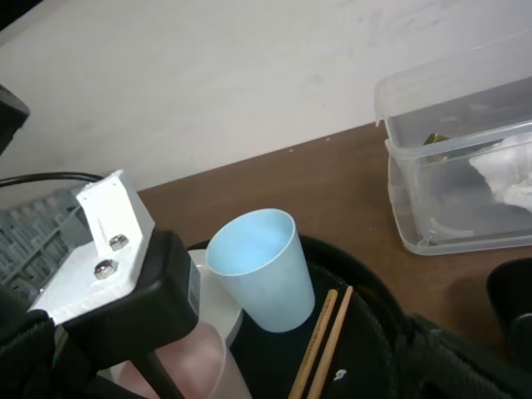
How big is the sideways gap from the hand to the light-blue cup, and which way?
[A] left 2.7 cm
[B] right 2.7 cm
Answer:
B
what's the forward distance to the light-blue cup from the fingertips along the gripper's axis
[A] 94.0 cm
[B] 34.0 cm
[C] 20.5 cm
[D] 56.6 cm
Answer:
C
